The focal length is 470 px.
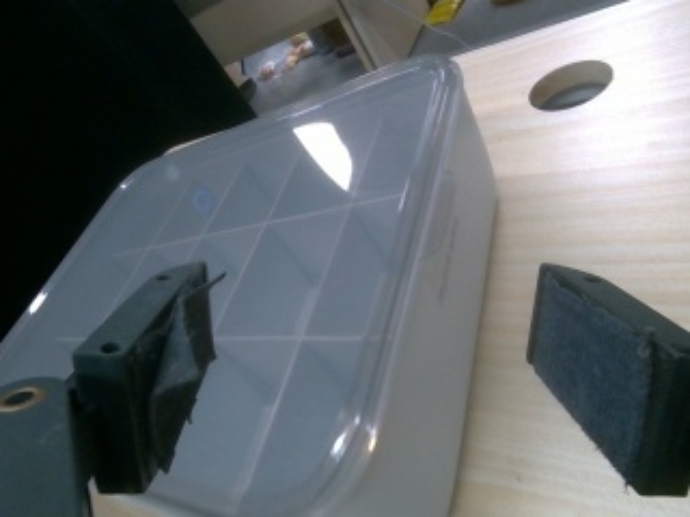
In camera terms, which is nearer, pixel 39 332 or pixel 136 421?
pixel 136 421

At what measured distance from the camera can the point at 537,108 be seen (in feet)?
1.099

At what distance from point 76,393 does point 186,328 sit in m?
0.020

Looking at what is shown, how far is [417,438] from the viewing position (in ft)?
0.570

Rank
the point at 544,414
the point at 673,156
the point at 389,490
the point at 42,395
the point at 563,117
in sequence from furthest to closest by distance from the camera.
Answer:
the point at 563,117, the point at 673,156, the point at 544,414, the point at 389,490, the point at 42,395

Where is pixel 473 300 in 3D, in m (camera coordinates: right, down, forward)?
(0.063, 0.021, 0.233)

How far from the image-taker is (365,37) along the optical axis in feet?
6.501

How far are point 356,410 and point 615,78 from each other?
27.0 centimetres

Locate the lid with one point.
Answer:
(281,281)

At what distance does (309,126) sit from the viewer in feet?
1.023

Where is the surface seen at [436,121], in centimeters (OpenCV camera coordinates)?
(4.2, -6.3, 21.7)

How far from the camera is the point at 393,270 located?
176 mm

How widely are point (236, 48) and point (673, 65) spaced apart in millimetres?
1842

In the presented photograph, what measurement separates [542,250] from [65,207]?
1017mm

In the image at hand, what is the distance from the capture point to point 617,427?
70 millimetres

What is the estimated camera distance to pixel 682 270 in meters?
0.204

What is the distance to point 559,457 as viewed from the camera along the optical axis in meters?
0.186

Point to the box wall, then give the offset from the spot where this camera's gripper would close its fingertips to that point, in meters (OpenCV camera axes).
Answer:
[458, 291], offset (0.046, 0.009, 0.101)

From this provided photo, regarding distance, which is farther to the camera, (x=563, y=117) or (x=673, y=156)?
(x=563, y=117)
